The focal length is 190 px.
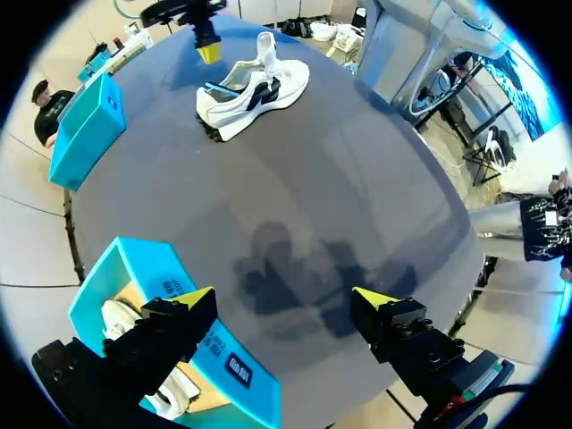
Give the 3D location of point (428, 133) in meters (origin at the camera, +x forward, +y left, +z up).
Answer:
(1.320, -1.421, 0.840)

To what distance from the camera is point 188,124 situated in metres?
0.37

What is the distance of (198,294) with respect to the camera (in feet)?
0.28

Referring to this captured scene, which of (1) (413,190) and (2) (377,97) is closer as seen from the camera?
(1) (413,190)

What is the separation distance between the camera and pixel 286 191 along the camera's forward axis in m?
0.34

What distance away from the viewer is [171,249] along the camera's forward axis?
0.32 metres

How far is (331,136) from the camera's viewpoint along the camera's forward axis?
36.9 cm

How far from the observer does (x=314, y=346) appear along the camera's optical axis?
0.30 metres

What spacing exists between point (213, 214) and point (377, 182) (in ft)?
1.09

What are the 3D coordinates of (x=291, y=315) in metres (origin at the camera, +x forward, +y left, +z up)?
(0.307, -0.013, -0.172)

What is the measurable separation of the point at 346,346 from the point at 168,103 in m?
0.74

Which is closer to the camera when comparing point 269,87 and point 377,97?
point 269,87

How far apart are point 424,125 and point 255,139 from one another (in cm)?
192.9

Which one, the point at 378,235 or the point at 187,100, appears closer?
the point at 378,235

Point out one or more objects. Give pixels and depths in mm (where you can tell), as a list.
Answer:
- shoe (252,85): 281 mm
- shoebox (135,286)

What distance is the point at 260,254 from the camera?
0.33 m

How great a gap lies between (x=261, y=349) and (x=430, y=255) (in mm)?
411

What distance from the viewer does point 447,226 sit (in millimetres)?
342
